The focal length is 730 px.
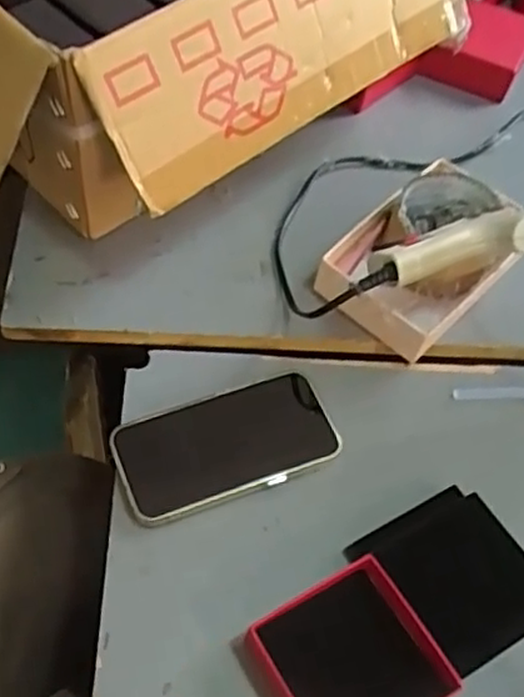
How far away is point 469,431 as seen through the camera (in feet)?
1.75

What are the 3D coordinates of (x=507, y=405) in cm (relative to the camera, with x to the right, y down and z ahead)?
(17.5, 4.4, 54.8)

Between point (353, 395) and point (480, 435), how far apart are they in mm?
93

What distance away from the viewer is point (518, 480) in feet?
1.70

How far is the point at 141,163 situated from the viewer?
0.48 meters

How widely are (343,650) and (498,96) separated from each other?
532mm

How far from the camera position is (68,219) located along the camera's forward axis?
0.58 m

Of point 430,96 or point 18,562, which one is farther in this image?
point 430,96

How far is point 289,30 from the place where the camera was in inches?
21.41

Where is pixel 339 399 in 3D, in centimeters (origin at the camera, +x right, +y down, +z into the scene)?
(5.3, 3.8, 52.9)

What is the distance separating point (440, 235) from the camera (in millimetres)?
511

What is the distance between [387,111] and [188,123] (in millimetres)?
291

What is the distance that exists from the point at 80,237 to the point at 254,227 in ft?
0.46

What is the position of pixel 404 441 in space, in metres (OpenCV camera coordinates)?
(0.097, 0.067, 0.519)

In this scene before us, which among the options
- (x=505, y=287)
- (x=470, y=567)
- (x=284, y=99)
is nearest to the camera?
(x=470, y=567)

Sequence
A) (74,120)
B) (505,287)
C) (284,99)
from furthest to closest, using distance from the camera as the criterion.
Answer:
(505,287) → (284,99) → (74,120)

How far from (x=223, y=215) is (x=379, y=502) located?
0.27m

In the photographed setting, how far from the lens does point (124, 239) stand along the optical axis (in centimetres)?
59.8

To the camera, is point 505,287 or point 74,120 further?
point 505,287

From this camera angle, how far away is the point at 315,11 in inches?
21.91

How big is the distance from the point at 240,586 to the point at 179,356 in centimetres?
17.4

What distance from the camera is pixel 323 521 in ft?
1.59

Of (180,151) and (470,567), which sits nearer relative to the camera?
(470,567)
